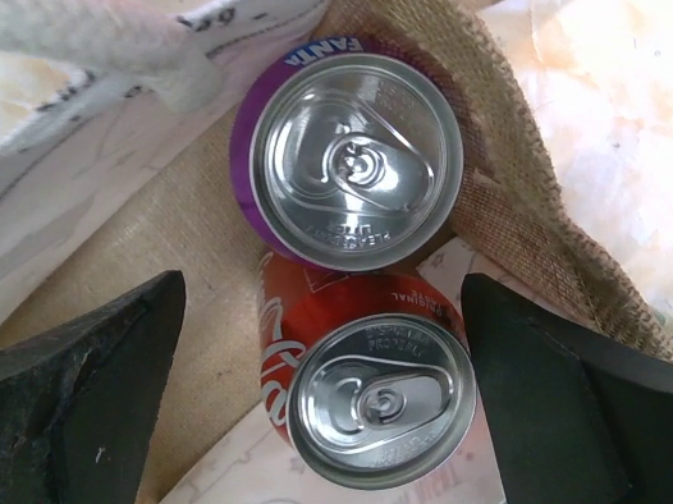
How wide does the purple-sided can at (346, 147) measure in cm?
About 5.9 cm.
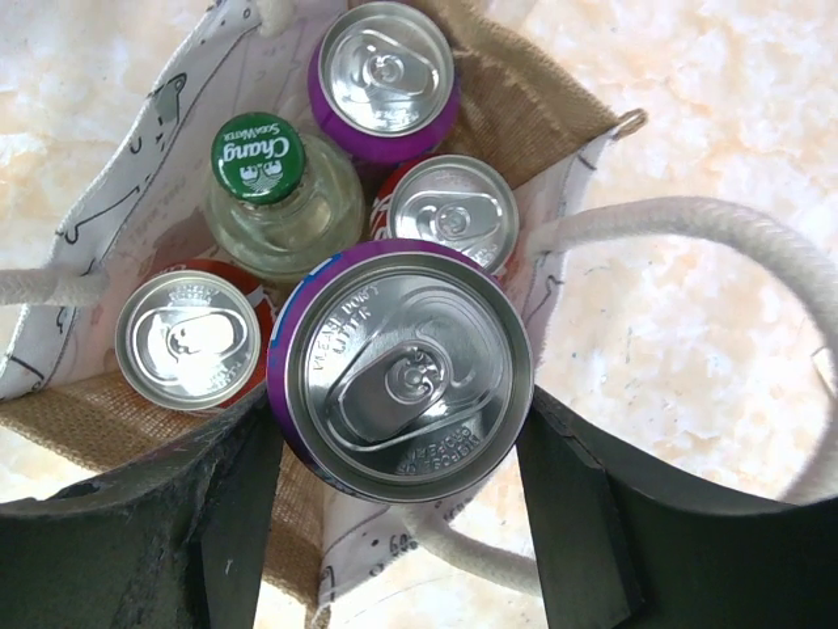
How wide does the beverage at (400, 357) measure in cm?
About 6.0 cm.
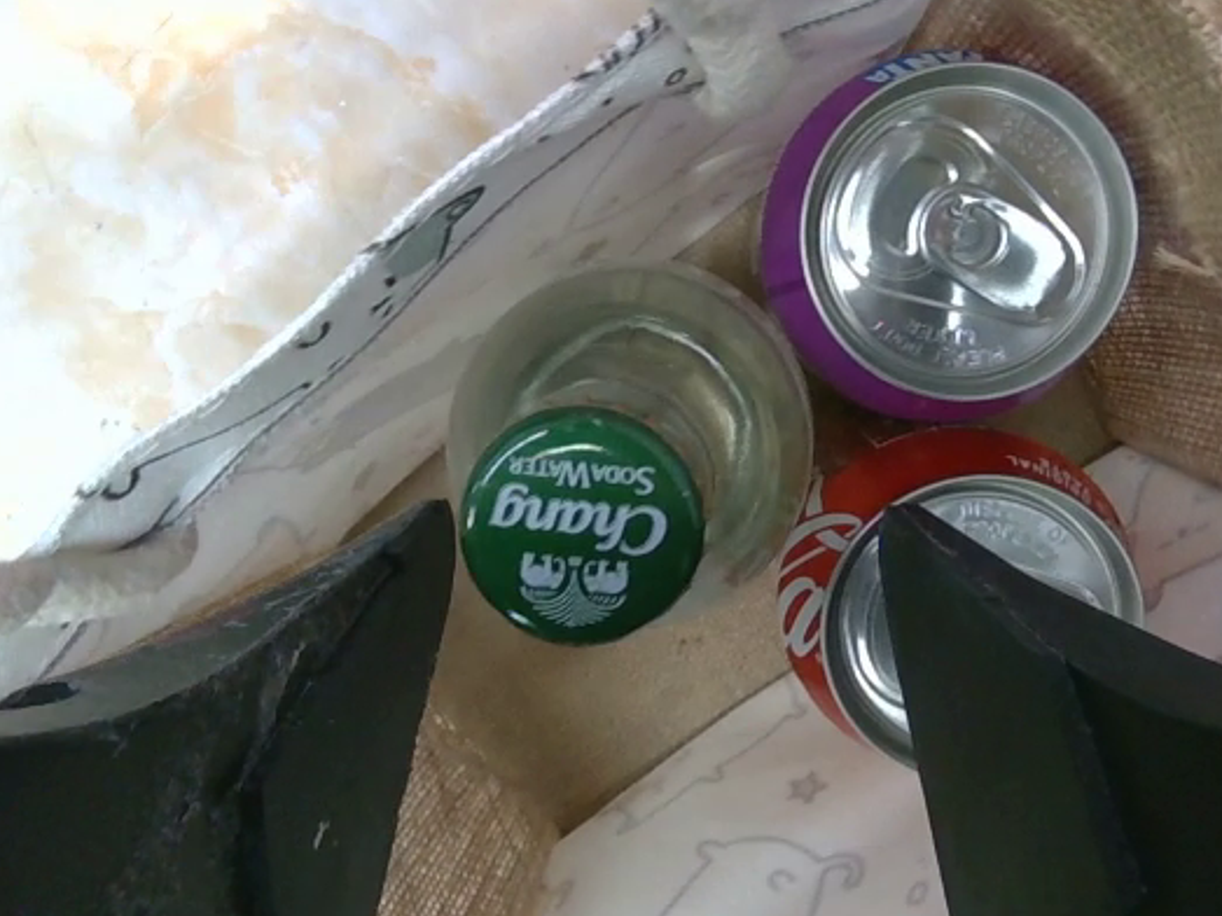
How wide does the purple can measure in cm?
About 6.0 cm.
